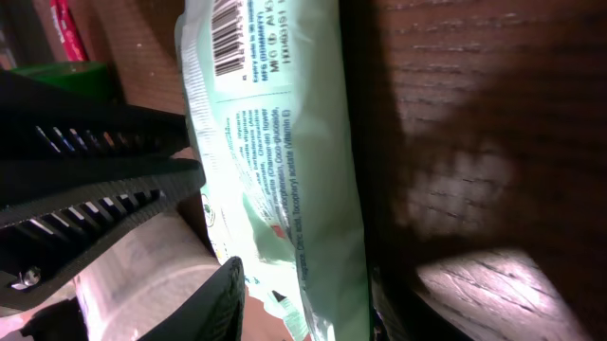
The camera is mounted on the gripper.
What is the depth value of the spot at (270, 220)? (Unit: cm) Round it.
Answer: ~8 cm
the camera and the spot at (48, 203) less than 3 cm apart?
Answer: No
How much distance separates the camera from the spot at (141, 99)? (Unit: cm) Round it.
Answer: ~21 cm
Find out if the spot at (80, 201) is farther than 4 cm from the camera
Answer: Yes
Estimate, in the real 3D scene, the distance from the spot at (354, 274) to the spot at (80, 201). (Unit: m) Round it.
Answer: ~0.08 m
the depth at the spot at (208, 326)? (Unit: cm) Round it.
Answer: ~6 cm
